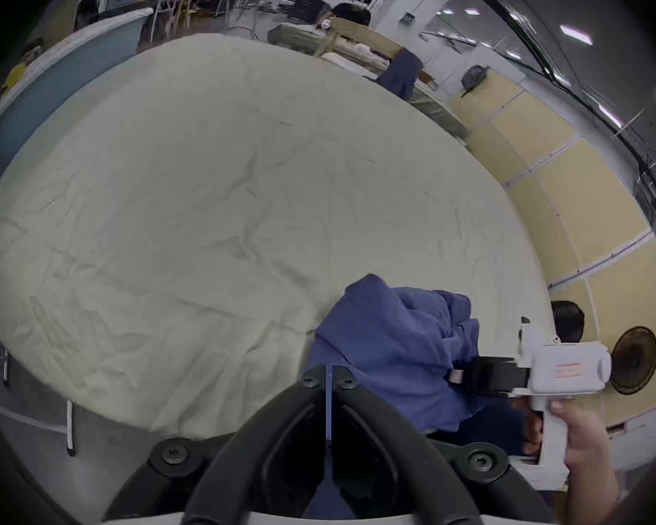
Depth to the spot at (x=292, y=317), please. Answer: 21.2 centimeters
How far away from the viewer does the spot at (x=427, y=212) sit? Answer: 40.8 centimeters
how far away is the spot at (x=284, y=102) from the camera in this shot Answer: 37.2 centimeters
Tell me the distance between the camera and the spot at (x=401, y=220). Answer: 35.6 centimeters
